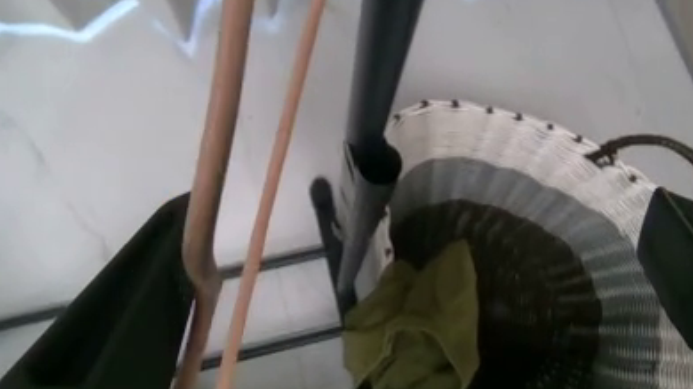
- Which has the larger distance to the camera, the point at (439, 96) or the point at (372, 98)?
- The point at (439, 96).
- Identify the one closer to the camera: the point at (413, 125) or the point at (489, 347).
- The point at (413, 125).
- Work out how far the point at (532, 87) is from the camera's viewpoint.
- 116.0 centimeters.
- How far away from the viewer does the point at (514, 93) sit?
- 115.5 centimeters.
